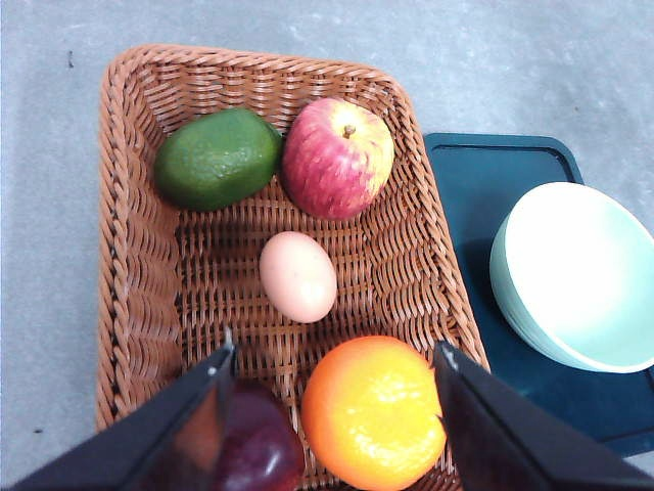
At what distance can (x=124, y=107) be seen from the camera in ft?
0.870

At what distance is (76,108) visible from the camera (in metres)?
0.323

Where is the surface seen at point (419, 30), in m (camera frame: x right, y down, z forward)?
(0.079, -0.213, 0.462)

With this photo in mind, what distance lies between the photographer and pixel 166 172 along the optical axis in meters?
0.267

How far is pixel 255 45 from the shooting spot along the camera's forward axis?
0.392 meters

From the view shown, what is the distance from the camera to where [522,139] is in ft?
1.418

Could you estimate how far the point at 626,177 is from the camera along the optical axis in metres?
0.463

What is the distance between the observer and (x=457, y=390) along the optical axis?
0.106 m

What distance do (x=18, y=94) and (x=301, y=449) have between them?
0.974 feet

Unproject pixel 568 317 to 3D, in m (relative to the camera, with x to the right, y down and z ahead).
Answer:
(0.179, 0.057, 0.366)

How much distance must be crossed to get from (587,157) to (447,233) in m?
0.253

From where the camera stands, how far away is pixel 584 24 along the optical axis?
55.3 cm

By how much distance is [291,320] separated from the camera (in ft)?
0.972

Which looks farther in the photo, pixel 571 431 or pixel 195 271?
pixel 195 271

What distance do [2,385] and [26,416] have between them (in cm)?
2.2

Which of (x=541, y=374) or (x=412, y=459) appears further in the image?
(x=541, y=374)

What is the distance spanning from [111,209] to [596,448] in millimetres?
231

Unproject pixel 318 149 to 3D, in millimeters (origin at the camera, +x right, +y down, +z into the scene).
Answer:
(-13, -56, 274)

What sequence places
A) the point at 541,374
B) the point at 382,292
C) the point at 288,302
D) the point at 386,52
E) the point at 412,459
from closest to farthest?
1. the point at 412,459
2. the point at 288,302
3. the point at 382,292
4. the point at 541,374
5. the point at 386,52

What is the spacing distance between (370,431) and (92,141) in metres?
0.259

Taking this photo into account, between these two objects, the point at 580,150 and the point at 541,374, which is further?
the point at 580,150

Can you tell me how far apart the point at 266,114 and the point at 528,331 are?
0.769ft

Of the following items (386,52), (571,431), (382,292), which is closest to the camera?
(571,431)
